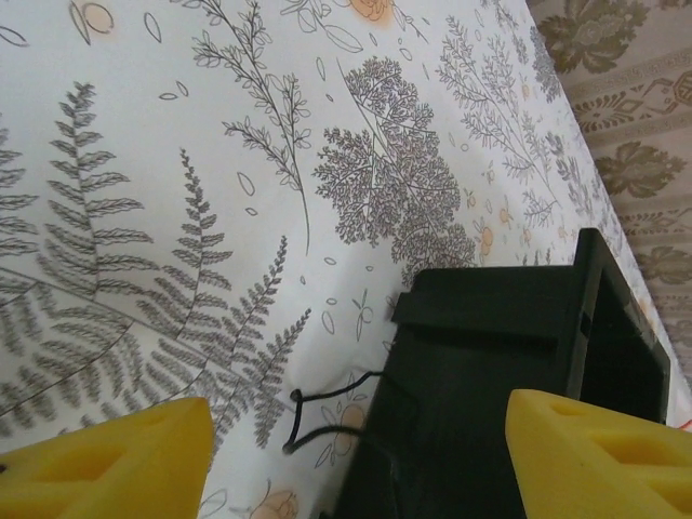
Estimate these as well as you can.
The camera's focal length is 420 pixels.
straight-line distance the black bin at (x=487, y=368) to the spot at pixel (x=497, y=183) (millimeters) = 144
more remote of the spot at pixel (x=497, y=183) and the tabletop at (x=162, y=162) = spot at pixel (x=497, y=183)
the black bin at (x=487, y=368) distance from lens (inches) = 5.7
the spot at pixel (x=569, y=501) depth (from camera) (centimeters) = 6.8
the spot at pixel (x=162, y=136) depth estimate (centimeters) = 12.2
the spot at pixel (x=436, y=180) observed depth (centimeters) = 21.2
